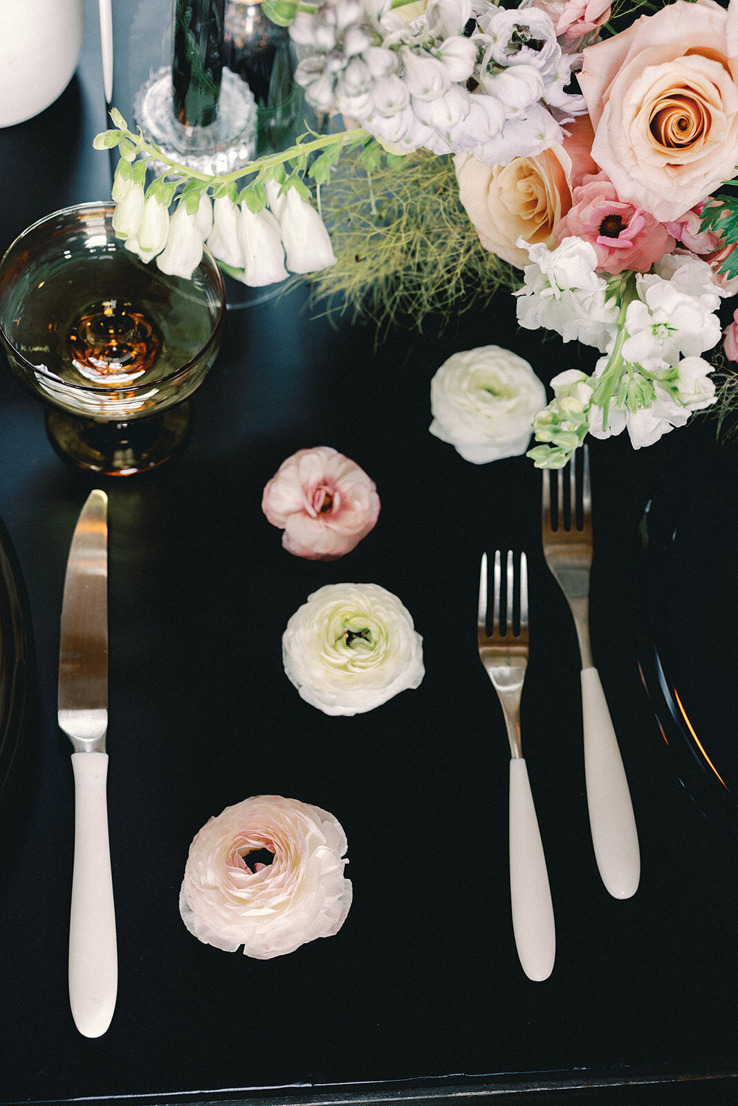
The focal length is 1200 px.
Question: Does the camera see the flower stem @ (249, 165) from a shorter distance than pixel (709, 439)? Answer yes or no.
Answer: yes

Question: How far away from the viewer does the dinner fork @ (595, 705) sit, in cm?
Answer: Around 57.5 cm.

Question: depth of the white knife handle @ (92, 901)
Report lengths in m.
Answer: It's 0.517 m away.

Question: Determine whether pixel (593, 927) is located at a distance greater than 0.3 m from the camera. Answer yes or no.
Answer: yes

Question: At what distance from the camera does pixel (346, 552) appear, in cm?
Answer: That's 60.8 cm.

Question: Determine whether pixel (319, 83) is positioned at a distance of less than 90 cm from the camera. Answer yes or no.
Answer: yes

